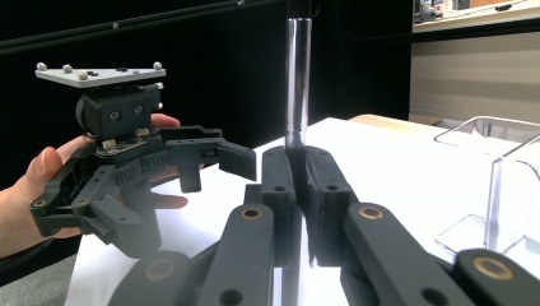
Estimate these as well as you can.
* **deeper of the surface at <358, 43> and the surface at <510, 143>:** the surface at <358, 43>
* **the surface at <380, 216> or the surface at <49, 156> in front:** the surface at <380, 216>
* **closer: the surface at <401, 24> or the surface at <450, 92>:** the surface at <401, 24>
